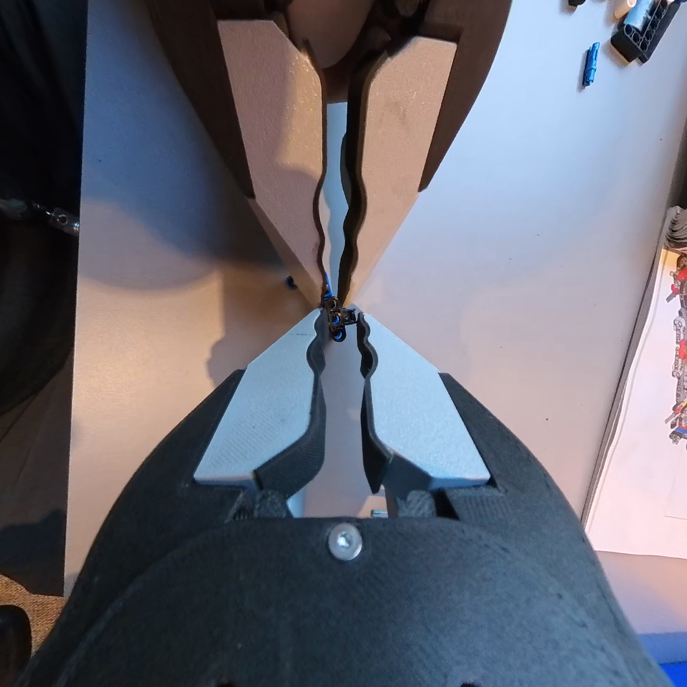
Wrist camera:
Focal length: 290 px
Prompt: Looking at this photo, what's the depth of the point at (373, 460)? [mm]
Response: around 74 mm

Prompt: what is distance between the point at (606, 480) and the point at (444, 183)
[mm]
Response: around 254 mm

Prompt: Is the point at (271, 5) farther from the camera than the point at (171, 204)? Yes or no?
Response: no

